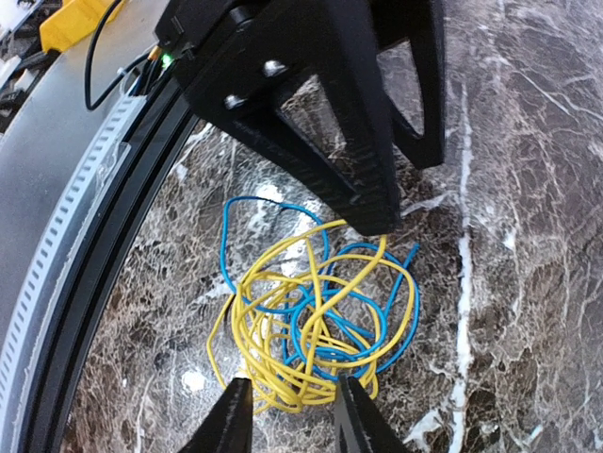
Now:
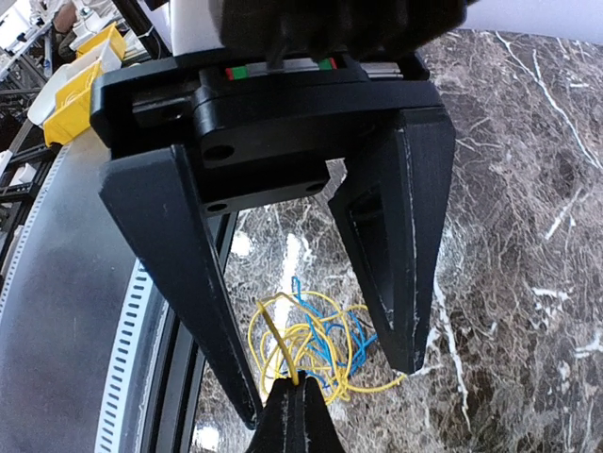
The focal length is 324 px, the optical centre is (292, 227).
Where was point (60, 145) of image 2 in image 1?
[59, 52]
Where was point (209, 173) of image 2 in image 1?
moved
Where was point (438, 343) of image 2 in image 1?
[432, 440]
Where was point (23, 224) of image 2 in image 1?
[4, 132]
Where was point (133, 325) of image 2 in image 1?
[41, 266]
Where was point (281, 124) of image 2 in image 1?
moved
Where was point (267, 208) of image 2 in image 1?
[224, 136]
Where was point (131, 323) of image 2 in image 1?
[41, 263]
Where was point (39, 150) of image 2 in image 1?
[39, 57]
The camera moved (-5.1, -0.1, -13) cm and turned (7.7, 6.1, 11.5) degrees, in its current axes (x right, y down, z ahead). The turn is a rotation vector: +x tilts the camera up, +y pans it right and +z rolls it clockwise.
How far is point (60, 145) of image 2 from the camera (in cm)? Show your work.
Same point in image 1: (59, 52)
Lens distortion: too large to triangulate
Estimated depth: about 56.8 cm
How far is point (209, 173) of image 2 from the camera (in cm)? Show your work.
Same point in image 1: it moved, so can't triangulate
Estimated depth: about 11.1 cm
